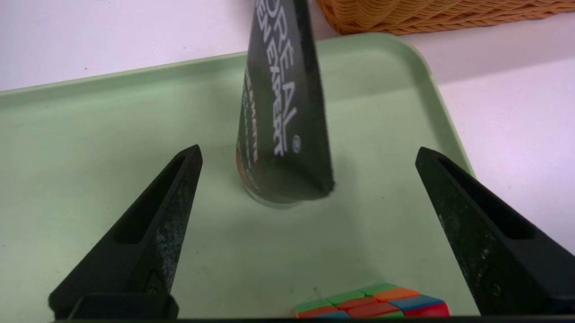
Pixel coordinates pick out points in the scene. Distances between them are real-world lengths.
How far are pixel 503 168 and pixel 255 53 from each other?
0.19 meters

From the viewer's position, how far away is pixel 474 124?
20.1 cm

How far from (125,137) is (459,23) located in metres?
0.25

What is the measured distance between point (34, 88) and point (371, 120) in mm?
214

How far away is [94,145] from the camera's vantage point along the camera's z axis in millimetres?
177

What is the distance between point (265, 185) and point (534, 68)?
244mm

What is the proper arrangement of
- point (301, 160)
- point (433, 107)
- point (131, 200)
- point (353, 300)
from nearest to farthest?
point (301, 160)
point (353, 300)
point (131, 200)
point (433, 107)

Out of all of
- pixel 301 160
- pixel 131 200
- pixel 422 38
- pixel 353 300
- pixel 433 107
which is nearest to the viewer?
pixel 301 160

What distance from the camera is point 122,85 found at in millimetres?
187

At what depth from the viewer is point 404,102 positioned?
200 millimetres

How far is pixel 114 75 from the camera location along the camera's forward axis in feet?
0.60

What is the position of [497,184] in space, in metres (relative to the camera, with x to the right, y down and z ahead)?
(0.138, 0.014, 0.188)

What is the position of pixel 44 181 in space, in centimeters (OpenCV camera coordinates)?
(-14.3, 1.1, 16.9)

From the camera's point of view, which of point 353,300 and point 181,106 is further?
point 181,106

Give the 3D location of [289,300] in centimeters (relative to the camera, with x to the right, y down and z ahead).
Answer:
(0.1, 7.6, 15.8)

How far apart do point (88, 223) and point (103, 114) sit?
0.224ft

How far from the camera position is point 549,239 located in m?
0.07

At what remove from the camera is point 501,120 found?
203 mm

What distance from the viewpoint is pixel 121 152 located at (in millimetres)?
177

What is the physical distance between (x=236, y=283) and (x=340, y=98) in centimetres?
13.4

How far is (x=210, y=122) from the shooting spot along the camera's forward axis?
7.36 inches

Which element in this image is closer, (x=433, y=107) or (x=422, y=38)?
(x=433, y=107)

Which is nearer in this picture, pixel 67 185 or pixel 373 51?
pixel 67 185
